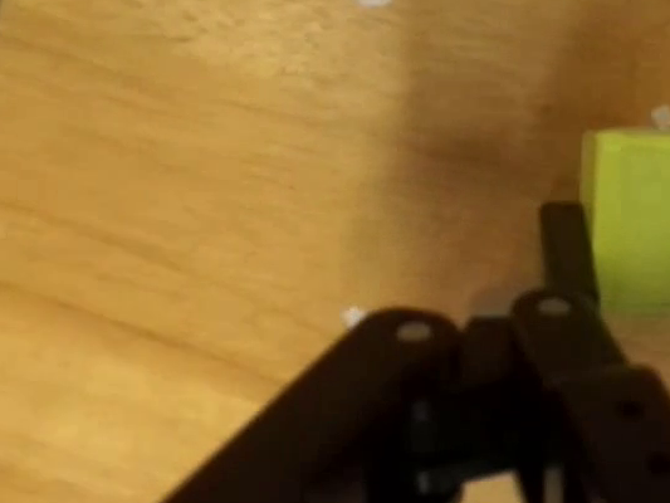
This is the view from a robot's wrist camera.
[request] How far away from the viewer does the spot at pixel <19, 260> sit?
[reply] 22.7 centimetres
[request] At what distance from the camera does the spot at pixel <64, 62> appear?
[reply] 20.4 centimetres
[request] The spot at pixel <72, 209> farther than the spot at pixel <509, 343> by?
[reply] 9.7 centimetres
[request] In this picture, how far from the camera is the spot at pixel <588, 274>?
[reply] 13.4 centimetres
[request] Of the spot at pixel <632, 252> and the spot at pixel <112, 372>, which one is farther from the camera?
[reply] The spot at pixel <112, 372>
